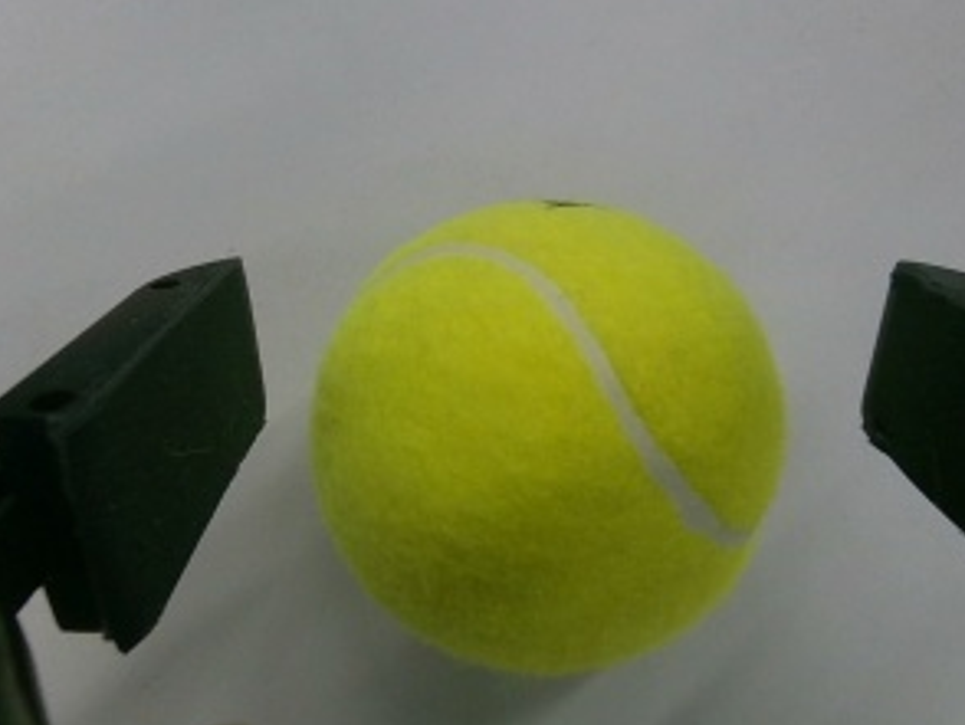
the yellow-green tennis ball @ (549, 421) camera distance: 7 centimeters
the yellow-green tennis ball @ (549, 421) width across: 6 centimeters
